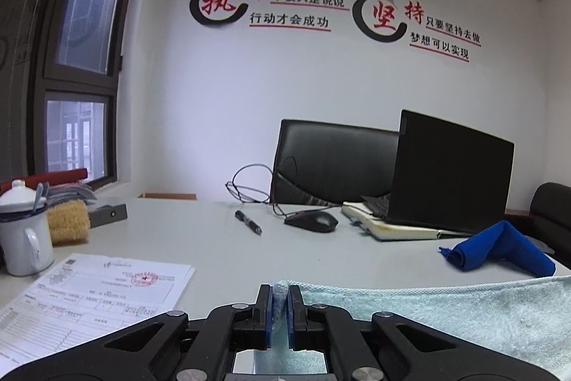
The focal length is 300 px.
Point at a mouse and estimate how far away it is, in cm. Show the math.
Pixel: (309, 220)
Edges: (287, 216), (337, 223)
Apparent size = √((337 - 287)² + (223 - 216)²) = 50 px
Actual size ≈ 10.3 cm
Depth = focal length × actual size / apparent size = 300 × 10.3 / 50 = 61.8 cm
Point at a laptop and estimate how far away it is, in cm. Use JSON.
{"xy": [451, 176], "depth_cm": 53.6}
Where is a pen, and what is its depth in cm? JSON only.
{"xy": [240, 216], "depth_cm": 62.7}
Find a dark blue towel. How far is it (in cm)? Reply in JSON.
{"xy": [500, 241], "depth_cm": 42.3}
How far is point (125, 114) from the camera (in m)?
1.523
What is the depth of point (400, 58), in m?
1.670
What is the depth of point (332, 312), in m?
0.103
